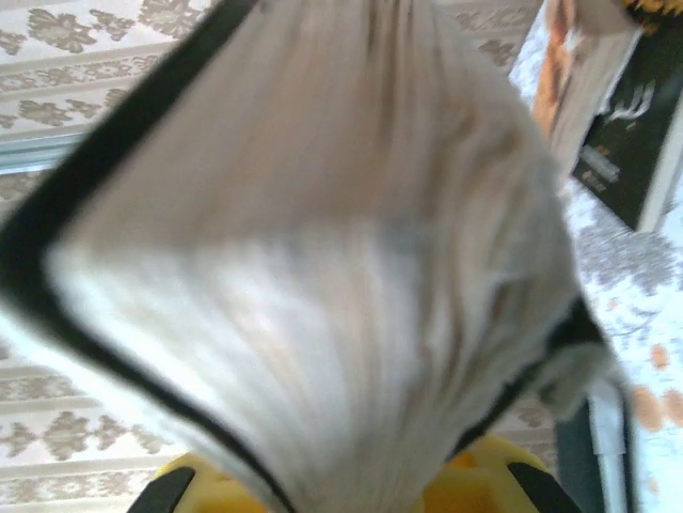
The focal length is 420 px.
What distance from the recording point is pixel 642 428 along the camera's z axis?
0.360 m

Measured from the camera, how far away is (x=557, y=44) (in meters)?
0.365

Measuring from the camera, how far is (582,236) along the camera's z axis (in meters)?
0.430

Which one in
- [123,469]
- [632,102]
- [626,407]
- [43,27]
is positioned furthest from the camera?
[123,469]

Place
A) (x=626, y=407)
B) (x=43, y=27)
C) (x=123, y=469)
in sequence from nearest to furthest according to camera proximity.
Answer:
(x=626, y=407) < (x=43, y=27) < (x=123, y=469)

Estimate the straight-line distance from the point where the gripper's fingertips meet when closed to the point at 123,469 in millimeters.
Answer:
636

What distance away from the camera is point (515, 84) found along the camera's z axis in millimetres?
566

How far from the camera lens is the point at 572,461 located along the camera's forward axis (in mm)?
404

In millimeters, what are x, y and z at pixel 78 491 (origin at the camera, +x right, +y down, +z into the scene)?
(-374, 329, 578)

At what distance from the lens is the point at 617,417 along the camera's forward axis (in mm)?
371

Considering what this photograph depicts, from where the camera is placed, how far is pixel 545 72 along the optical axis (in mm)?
412

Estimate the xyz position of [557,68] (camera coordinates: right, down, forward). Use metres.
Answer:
(0.190, -0.167, 0.369)

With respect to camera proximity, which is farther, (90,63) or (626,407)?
(90,63)

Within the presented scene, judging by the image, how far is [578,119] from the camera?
36.1 cm

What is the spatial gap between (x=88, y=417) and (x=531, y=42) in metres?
0.784

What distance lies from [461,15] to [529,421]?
0.532m

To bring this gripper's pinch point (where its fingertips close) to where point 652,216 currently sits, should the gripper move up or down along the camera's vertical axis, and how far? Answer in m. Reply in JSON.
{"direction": "up", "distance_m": 0.066}

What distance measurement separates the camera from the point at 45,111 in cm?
62.7

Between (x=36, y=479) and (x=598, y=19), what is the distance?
0.839m

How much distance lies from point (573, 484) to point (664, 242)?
25.4 centimetres

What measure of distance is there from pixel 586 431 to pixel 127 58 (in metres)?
0.682

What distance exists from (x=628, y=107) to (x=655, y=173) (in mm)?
58

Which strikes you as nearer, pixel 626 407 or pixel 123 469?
pixel 626 407

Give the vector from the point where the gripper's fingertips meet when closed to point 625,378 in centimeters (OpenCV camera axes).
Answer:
(25.7, 7.7, 28.5)

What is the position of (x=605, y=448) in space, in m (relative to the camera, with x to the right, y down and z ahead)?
(0.238, 0.175, 0.375)

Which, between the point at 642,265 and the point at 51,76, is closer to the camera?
the point at 642,265

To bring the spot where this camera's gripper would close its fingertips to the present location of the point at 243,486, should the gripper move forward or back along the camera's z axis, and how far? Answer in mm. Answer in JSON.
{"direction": "back", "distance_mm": 35}
